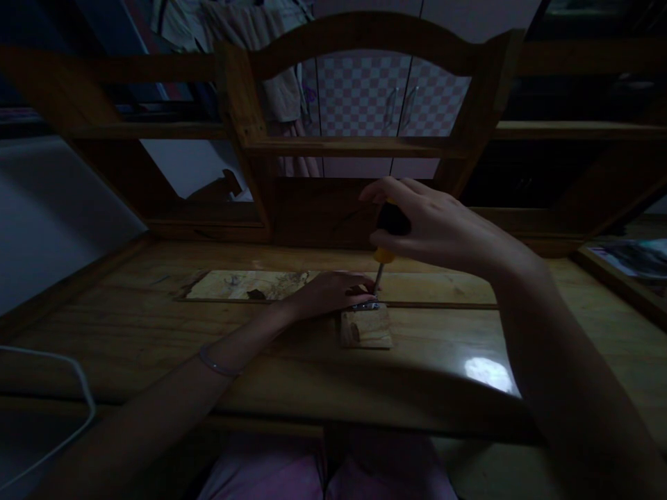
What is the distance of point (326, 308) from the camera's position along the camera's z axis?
0.28 meters

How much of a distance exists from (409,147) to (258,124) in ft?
0.88

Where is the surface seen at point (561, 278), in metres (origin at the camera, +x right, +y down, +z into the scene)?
(0.434, 0.072, 0.399)

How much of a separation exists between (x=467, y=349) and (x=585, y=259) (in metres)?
0.40

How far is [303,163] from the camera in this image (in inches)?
40.69

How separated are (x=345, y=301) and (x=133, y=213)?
540 millimetres

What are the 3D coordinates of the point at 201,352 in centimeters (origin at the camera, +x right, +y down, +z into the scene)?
(-14.8, 15.4, 24.5)

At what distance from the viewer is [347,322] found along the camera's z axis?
0.32 metres

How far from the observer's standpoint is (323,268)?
1.420 feet

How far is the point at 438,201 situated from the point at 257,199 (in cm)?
34.1

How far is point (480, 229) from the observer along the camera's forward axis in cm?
15.4

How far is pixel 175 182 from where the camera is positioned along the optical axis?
85.8 centimetres

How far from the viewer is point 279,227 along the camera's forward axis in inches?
19.73

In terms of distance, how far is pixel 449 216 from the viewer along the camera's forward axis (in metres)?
0.16

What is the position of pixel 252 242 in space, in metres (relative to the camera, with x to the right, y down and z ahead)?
(-0.197, -0.023, 0.530)

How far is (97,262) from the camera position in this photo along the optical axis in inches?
18.98

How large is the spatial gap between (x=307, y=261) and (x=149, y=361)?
0.30 metres
